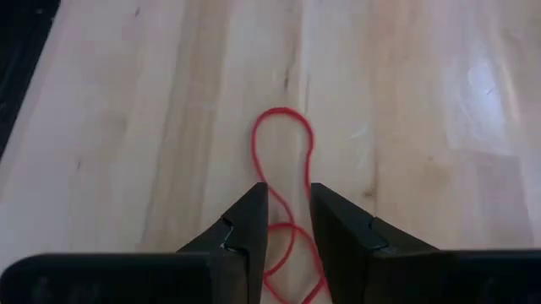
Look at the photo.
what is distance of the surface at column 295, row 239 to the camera Somewhere near 13.3 centimeters.
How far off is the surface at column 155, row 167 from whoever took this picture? It's about 13.6 centimeters away.
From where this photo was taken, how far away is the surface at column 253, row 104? It's 15.1 centimeters away.
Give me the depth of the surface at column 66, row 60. About 14.6 centimeters.
